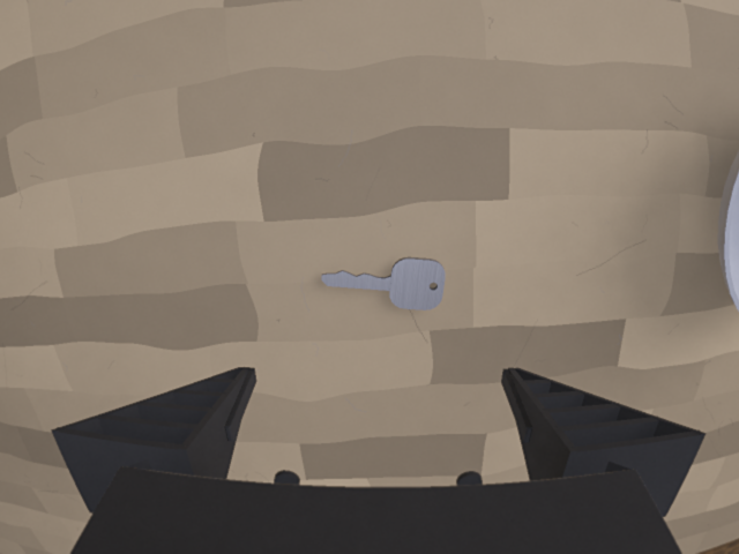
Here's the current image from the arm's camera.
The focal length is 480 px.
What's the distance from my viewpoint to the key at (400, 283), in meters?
0.221 meters.
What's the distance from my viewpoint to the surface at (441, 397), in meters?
0.247 meters.
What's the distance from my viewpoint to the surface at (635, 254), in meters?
0.216 meters.
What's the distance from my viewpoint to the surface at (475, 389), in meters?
0.245 meters.
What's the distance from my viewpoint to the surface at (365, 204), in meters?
0.210 meters.
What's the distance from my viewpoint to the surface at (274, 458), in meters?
0.266 meters.
